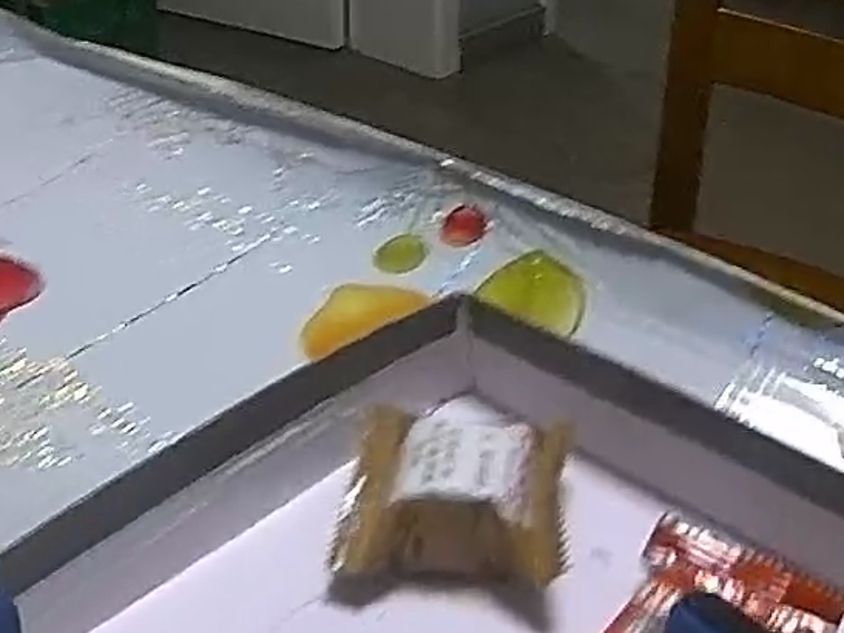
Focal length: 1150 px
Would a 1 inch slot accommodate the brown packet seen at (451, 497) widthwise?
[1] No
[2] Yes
[1] No
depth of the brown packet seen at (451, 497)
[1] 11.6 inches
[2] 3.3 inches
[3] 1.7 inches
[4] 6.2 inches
[1] 11.6 inches
